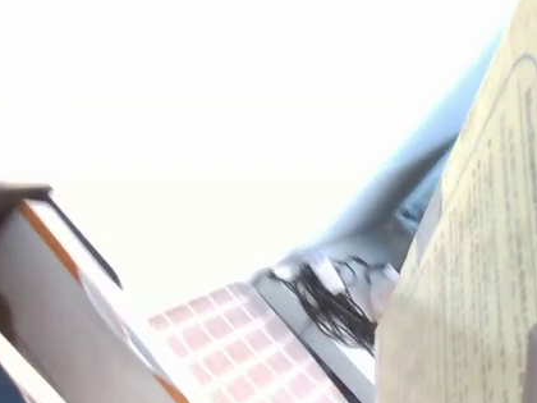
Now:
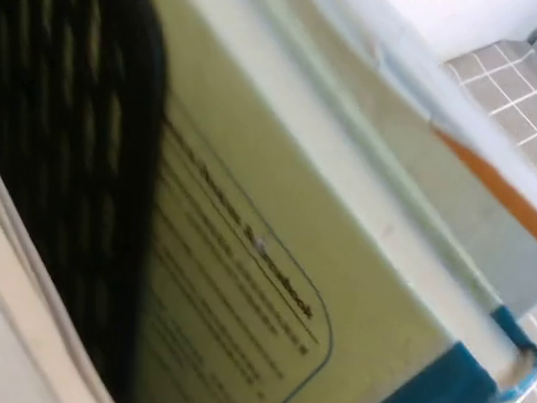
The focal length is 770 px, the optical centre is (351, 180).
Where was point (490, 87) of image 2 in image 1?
[218, 321]
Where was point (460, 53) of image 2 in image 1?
[194, 294]
